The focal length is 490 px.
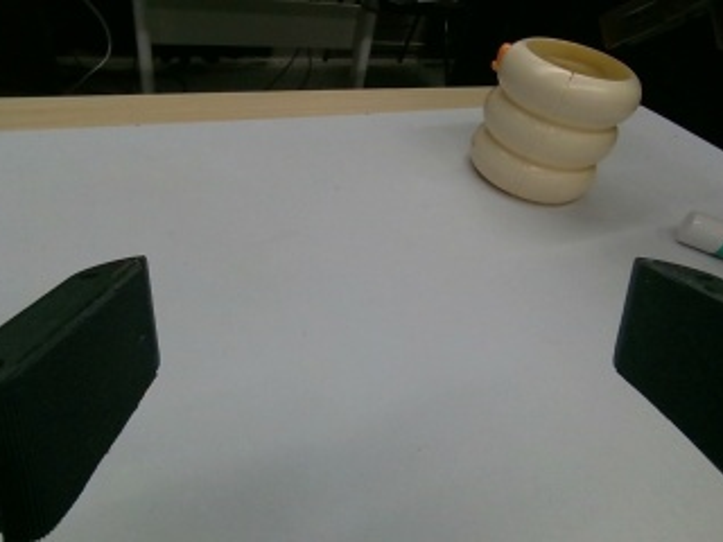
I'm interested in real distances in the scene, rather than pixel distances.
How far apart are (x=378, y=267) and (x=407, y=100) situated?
1.028 feet

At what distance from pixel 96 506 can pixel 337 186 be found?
0.816 feet

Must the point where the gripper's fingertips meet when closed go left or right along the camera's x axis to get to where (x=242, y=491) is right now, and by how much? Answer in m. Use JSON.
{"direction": "left", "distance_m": 0.054}

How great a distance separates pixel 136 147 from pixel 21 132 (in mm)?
77

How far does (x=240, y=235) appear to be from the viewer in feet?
0.970

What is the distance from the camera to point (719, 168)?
51.7 cm

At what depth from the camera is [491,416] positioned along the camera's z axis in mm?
234

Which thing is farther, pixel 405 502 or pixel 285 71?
pixel 285 71

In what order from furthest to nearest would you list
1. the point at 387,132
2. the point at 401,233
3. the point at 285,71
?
the point at 285,71
the point at 387,132
the point at 401,233

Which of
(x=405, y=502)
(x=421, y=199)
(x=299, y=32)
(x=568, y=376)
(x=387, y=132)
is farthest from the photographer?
(x=299, y=32)

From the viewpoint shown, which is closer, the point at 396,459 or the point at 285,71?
the point at 396,459

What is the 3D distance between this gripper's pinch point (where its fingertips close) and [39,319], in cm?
7.0

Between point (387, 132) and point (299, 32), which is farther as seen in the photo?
point (299, 32)

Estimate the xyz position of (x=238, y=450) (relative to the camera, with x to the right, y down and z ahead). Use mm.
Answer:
(-50, 73, 198)

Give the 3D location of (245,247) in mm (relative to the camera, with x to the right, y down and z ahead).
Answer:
(-69, -14, 290)

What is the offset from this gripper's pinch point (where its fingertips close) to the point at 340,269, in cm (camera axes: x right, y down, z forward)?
(-2.1, -0.7, 17.8)

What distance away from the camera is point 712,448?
0.080 metres

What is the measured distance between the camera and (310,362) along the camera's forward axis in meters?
0.237

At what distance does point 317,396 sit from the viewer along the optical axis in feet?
0.734

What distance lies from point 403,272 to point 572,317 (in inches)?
4.20

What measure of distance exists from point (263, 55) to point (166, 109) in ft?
5.970

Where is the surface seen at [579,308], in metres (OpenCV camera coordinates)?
(0.136, 0.023, 0.306)

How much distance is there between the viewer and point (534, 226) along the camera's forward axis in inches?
14.48

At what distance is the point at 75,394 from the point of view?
0.216ft

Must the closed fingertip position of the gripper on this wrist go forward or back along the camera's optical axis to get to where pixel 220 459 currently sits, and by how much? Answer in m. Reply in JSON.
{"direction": "forward", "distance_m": 0.081}

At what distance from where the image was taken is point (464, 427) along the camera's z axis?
0.744 ft

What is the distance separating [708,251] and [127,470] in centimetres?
41.3
